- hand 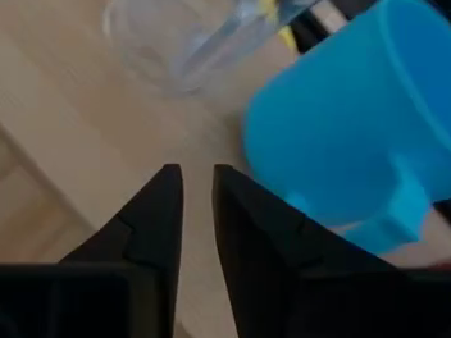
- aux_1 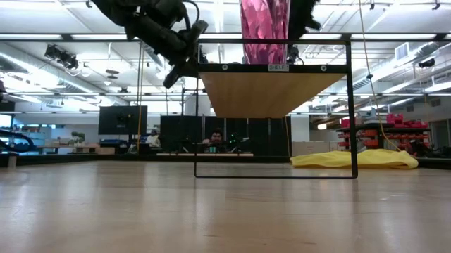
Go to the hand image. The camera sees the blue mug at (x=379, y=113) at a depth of 14.8 centimeters.
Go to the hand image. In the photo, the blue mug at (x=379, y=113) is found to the right of the gripper.
